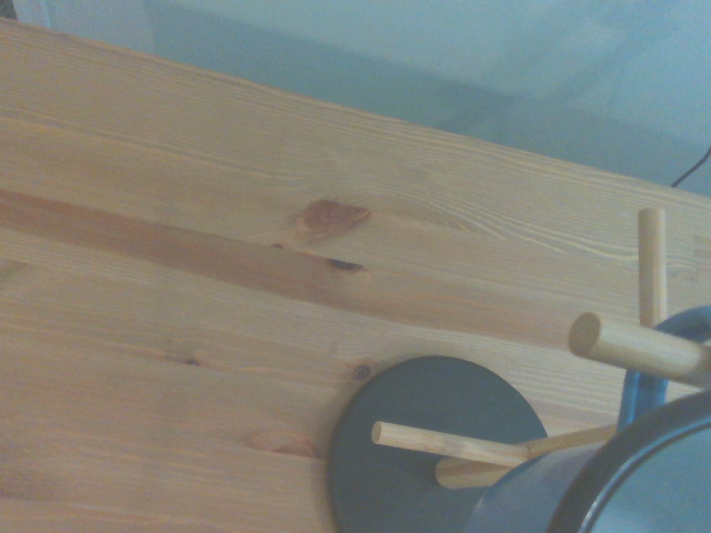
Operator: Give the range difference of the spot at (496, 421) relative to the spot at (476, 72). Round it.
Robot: approximately -43 centimeters
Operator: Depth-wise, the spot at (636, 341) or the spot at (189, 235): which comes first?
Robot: the spot at (636, 341)
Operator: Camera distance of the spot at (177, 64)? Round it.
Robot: approximately 50 centimeters
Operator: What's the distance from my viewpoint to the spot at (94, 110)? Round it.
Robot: approximately 47 centimeters
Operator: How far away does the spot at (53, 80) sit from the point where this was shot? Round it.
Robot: approximately 47 centimeters
